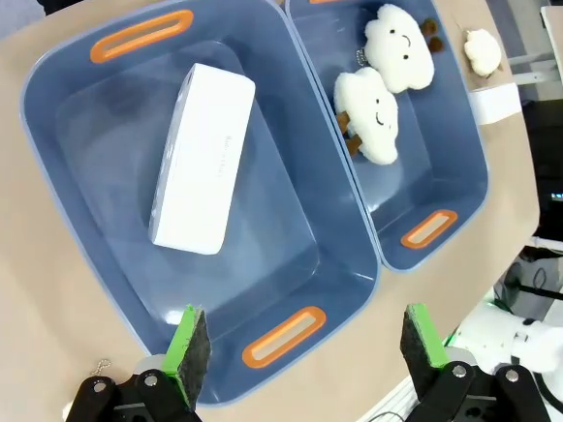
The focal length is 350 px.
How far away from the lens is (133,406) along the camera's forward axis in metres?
0.086

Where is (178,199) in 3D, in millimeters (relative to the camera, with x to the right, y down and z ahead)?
(-81, -9, 269)

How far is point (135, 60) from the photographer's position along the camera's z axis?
0.268 metres

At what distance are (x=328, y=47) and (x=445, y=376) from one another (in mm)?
362

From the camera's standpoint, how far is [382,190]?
41.5 cm

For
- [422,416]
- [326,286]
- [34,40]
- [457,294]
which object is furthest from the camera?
[457,294]

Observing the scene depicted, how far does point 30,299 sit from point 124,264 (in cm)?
9.6

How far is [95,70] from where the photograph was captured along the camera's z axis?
246mm

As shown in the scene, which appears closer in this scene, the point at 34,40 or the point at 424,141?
the point at 34,40

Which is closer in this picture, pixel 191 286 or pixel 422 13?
pixel 191 286

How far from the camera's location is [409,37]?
0.350m

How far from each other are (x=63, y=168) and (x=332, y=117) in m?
0.223

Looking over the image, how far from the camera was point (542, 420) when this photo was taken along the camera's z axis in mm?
61

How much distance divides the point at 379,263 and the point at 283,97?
176mm

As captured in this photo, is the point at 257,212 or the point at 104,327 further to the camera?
the point at 257,212

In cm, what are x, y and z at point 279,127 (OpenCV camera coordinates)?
(-0.2, -7.9, 32.5)

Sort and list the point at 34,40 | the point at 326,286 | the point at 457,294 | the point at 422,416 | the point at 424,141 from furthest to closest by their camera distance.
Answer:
the point at 457,294 > the point at 424,141 > the point at 326,286 > the point at 34,40 > the point at 422,416

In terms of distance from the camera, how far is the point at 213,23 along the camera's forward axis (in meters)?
0.276

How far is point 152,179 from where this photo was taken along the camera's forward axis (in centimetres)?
28.9

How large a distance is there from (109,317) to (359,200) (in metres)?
0.240

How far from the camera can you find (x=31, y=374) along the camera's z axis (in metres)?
0.243

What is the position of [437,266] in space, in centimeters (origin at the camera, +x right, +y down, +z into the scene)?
(22.0, 7.8, 46.0)

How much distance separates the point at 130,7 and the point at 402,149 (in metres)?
0.351
